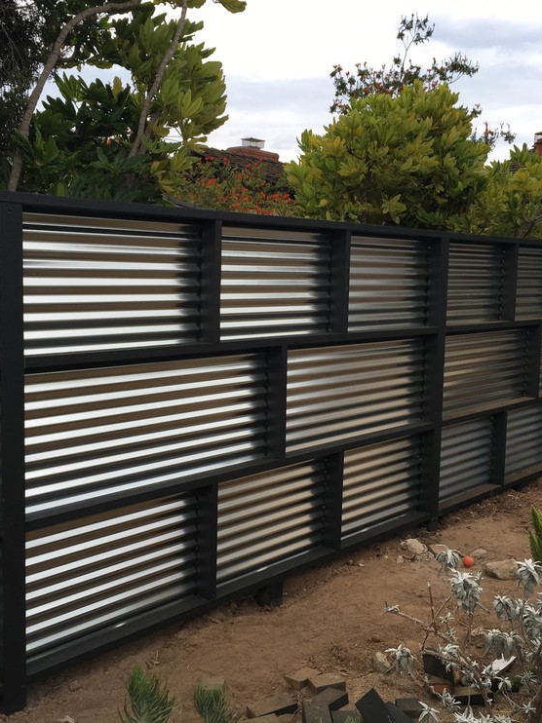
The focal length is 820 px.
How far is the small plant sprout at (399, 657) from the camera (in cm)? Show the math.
Endpoints: (385, 658), (416, 658)
Actual size ≈ 9.8 cm
Apparent size = 416 - 385 = 31 px
Distance = focal length × actual size / apparent size = 820 × 9.8 / 31 = 259.2 cm
